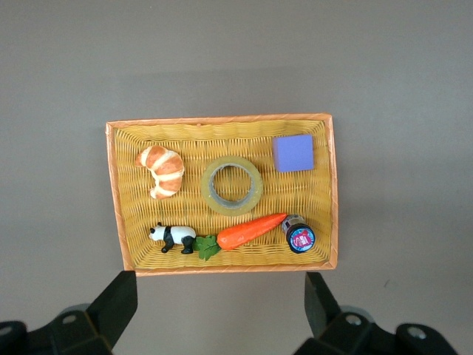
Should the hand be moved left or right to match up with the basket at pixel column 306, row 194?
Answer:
right
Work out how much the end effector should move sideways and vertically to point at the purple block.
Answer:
10.4 cm right, then 8.4 cm up
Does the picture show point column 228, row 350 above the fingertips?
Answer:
no
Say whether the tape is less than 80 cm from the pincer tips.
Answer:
yes
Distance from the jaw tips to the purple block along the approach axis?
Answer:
34.3 cm
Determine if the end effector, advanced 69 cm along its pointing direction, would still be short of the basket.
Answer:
no
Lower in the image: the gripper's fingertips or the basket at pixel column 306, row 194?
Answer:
the gripper's fingertips
